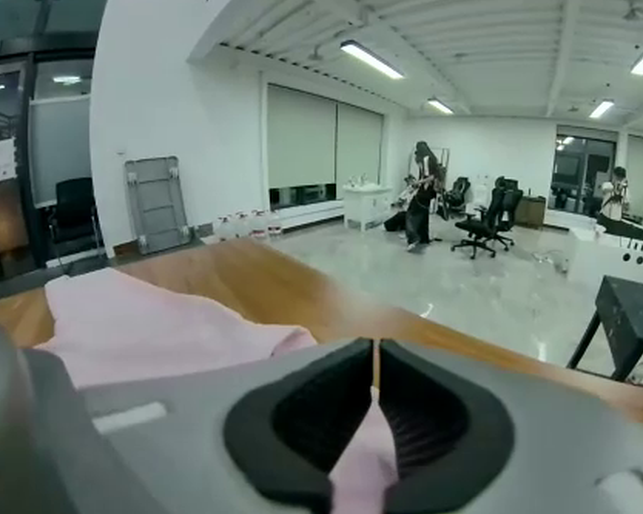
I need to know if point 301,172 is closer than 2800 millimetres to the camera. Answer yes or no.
No.
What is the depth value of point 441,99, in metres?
About 3.968 metres.
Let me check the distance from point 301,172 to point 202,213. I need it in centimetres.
About 198.0 centimetres.
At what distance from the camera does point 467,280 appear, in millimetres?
About 2354 millimetres.
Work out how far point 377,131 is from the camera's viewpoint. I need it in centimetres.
About 537.4 centimetres.
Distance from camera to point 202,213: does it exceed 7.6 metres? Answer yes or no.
No.
